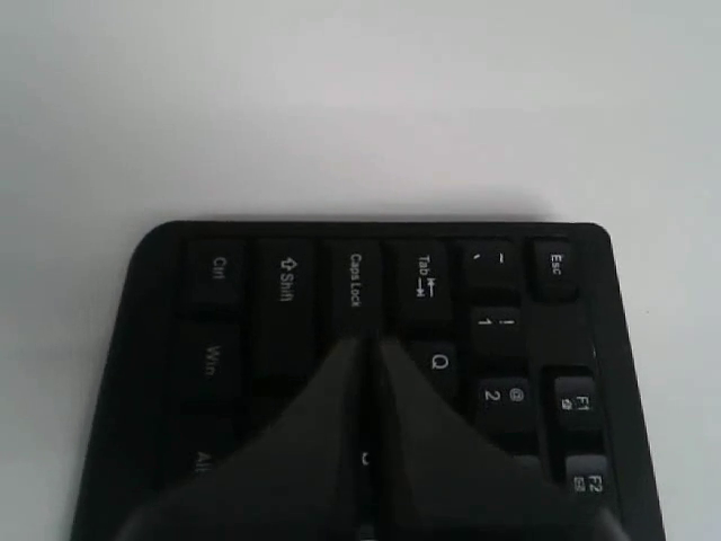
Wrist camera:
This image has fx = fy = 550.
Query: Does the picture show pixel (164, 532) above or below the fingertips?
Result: below
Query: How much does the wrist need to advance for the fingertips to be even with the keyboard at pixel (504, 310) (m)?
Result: roughly 0.035 meters
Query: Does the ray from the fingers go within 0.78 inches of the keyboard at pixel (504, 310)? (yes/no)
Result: no
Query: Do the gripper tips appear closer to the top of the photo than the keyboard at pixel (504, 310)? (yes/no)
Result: no
